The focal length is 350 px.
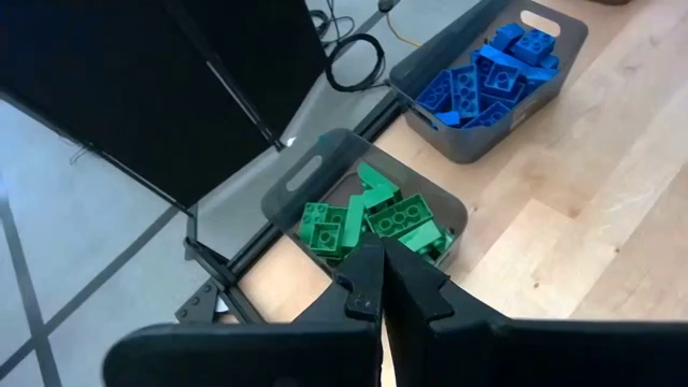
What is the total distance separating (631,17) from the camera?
46.6 centimetres

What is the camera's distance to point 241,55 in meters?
1.35

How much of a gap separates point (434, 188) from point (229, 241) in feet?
4.36

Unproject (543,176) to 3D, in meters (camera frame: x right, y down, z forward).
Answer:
(0.226, -0.023, 0.399)

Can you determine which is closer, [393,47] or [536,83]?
[536,83]

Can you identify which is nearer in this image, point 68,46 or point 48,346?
point 68,46

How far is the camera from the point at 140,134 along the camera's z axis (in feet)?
4.25

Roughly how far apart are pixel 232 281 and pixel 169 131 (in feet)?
3.72

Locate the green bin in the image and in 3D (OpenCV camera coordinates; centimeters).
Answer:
(312, 176), at (-4.3, -2.5, 43.4)

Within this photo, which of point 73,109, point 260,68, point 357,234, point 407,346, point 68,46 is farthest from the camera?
point 260,68

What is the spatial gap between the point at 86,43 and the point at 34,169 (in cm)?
184.5

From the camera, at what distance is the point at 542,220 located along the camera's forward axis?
376 millimetres

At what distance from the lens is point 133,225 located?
176.8cm

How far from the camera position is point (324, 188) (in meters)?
0.46

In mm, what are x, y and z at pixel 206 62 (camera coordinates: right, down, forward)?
(-504, -483, 1248)

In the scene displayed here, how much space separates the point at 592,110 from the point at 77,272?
7.090 ft

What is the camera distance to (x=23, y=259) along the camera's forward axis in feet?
6.27

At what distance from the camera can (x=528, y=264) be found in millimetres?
360
